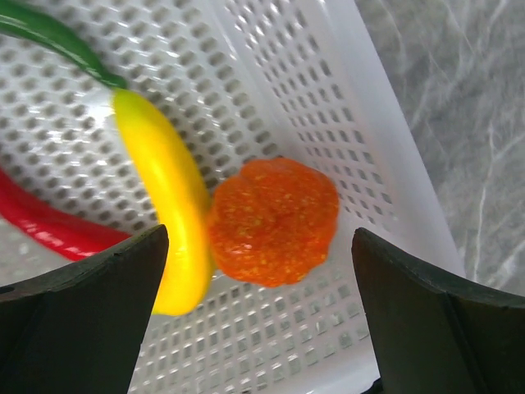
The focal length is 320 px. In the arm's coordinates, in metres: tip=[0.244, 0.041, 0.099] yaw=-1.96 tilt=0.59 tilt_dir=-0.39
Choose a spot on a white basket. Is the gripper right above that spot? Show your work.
White basket: at (256, 78)
Where the gripper would land: (259, 216)
Gap right in the picture ≈ -0.003 m
Gap up in the picture ≈ 0.072 m
Picture right, in the arm's axes = (cos(yaw), sin(yaw)) = (cos(-1.96), sin(-1.96)) = (-0.379, -0.925)
Picture up, in the arm's axes = (-sin(yaw), cos(yaw)) = (0.925, -0.379)
Move = gap right × picture right + gap up × picture up = -0.003 × (-0.379, -0.925) + 0.072 × (0.925, -0.379) = (0.068, -0.025) m
New position = tip + move = (0.244, 0.041) + (0.068, -0.025) = (0.312, 0.016) m
Distance to move = √(0.068² + (-0.025)²) = 0.072 m
Lined up (within 0.02 m)? 0.072 ≥ 0.02, so no
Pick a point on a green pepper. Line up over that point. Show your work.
Green pepper: at (22, 20)
Where the gripper would land: (259, 216)
Gap right in the picture ≈ -0.130 m
Gap up in the picture ≈ 0.102 m
Picture right, in the arm's axes = (cos(yaw), sin(yaw)) = (cos(-1.96), sin(-1.96)) = (-0.379, -0.925)
Picture up, in the arm's axes = (-sin(yaw), cos(yaw)) = (0.925, -0.379)
Move = gap right × picture right + gap up × picture up = -0.130 × (-0.379, -0.925) + 0.102 × (0.925, -0.379) = (0.144, 0.082) m
New position = tip + move = (0.244, 0.041) + (0.144, 0.082) = (0.388, 0.123) m
Distance to move = √(0.144² + 0.082²) = 0.166 m
Lined up already (within 0.02 m)? 0.166 ≥ 0.02, so no
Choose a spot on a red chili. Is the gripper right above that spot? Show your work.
Red chili: at (74, 237)
Where the gripper would land: (259, 216)
Gap right in the picture ≈ -0.123 m
Gap up in the picture ≈ -0.025 m
Picture right, in the arm's axes = (cos(yaw), sin(yaw)) = (cos(-1.96), sin(-1.96)) = (-0.379, -0.925)
Picture up, in the arm's axes = (-sin(yaw), cos(yaw)) = (0.925, -0.379)
Move = gap right × picture right + gap up × picture up = -0.123 × (-0.379, -0.925) + (-0.025) × (0.925, -0.379) = (0.023, 0.123) m
New position = tip + move = (0.244, 0.041) + (0.023, 0.123) = (0.267, 0.164) m
Distance to move = √(0.023² + 0.123²) = 0.125 m
Lined up (within 0.02 m)? 0.125 ≥ 0.02, so no
